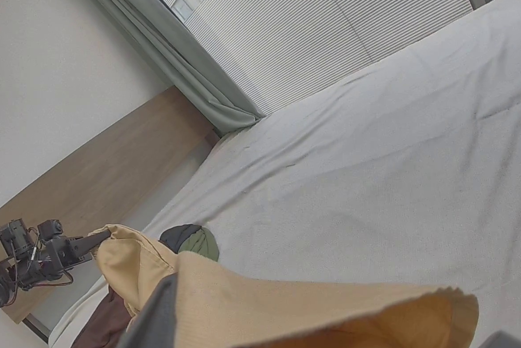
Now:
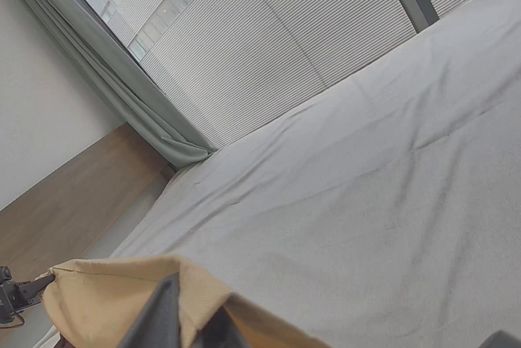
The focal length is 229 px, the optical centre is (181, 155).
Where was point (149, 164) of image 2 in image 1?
[195, 128]
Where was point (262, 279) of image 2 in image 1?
[327, 236]
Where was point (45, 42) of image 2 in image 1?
[88, 6]
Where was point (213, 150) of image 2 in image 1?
[261, 116]
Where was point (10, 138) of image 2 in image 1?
[57, 99]
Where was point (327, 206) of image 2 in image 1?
[392, 168]
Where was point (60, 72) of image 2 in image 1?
[105, 35]
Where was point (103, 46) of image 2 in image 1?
[150, 8]
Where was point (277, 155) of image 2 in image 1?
[333, 120]
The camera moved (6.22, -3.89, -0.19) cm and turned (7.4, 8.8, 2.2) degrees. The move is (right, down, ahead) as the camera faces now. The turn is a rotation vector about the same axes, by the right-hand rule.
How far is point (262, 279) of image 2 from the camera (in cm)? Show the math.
Match in image 1: (327, 236)
Lens distortion: too large to triangulate
Depth ~ 35.5 cm
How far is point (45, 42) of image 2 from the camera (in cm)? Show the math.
Match in image 1: (88, 6)
Lens distortion: too large to triangulate
Depth ~ 138.0 cm
